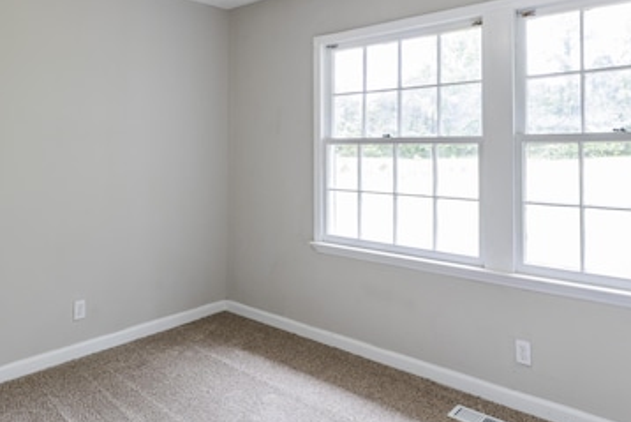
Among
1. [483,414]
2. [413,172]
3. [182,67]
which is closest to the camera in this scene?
[483,414]

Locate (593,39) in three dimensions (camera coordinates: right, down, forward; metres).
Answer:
(1.34, -0.84, 2.36)

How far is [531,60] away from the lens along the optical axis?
2542mm

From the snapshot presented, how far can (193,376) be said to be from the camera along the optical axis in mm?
2911

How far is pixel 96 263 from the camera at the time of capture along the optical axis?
10.5 ft

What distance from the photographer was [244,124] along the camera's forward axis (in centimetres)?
389

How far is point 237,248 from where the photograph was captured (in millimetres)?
4021

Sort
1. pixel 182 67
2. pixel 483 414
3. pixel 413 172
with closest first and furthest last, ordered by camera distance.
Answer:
pixel 483 414 → pixel 413 172 → pixel 182 67

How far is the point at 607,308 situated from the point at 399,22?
1909mm

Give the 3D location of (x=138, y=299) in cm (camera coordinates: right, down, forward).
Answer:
(-128, 63, 346)

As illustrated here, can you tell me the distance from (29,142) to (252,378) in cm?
196

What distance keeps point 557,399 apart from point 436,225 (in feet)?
3.52

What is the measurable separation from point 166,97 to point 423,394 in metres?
2.64

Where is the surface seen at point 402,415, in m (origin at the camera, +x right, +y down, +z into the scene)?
(0.44, 1.04, 2.55)

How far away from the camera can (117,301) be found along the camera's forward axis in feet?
11.0

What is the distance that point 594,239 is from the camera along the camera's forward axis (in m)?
2.42

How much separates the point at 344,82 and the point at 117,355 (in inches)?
94.1

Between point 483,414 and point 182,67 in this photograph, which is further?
point 182,67

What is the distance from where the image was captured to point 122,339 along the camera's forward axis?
3.37 metres

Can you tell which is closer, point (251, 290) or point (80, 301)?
point (80, 301)

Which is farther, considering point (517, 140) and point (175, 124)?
point (175, 124)

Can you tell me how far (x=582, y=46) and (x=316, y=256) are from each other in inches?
80.8

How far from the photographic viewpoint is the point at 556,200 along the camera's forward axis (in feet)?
8.26
